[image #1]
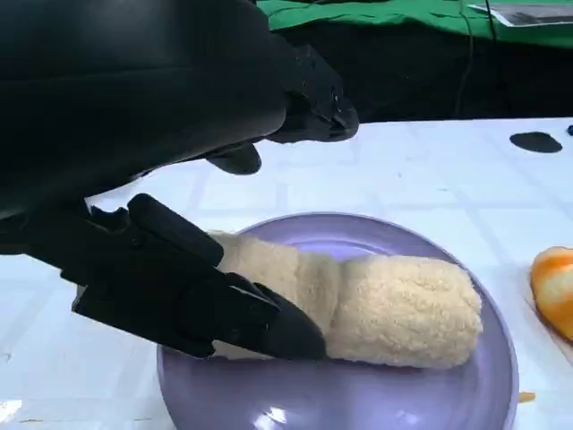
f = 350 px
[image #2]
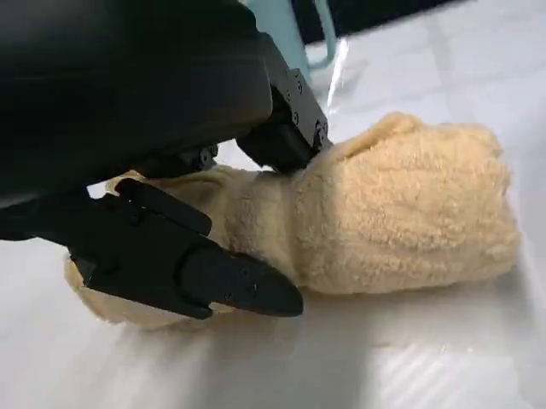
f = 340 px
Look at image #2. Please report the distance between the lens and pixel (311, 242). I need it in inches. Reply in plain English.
About 4.7 in.
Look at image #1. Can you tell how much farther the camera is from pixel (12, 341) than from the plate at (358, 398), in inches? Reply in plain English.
Roughly 1.6 in farther from the camera.
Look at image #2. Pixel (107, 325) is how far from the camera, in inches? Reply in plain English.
Depth: 7.9 in.
